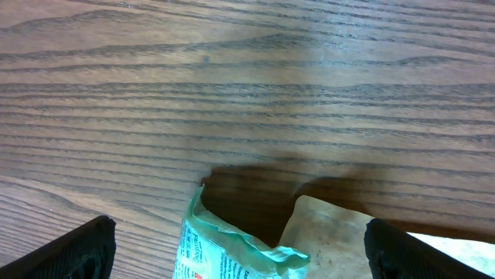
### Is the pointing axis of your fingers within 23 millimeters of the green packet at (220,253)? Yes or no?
no

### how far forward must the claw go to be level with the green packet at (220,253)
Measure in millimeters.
16 millimeters

